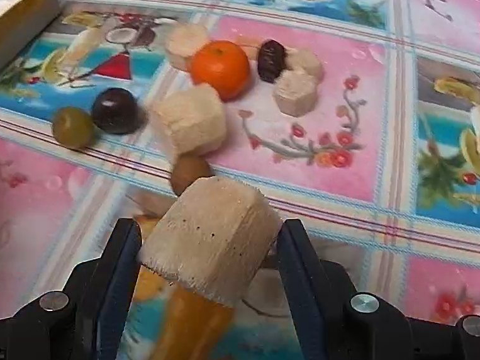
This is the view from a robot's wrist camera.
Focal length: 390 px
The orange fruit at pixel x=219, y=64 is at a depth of 21 cm.
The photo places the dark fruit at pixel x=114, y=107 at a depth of 21 cm.
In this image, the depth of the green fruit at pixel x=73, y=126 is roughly 20 cm.
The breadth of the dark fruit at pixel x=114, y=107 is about 3 cm.
